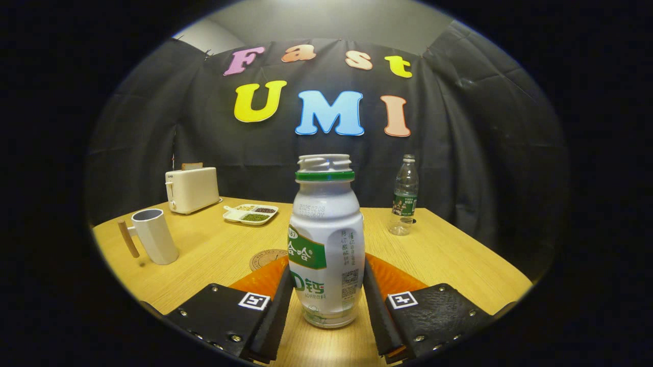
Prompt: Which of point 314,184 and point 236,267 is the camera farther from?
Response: point 236,267

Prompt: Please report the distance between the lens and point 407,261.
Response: 27 cm

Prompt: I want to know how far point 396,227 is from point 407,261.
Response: 14 cm

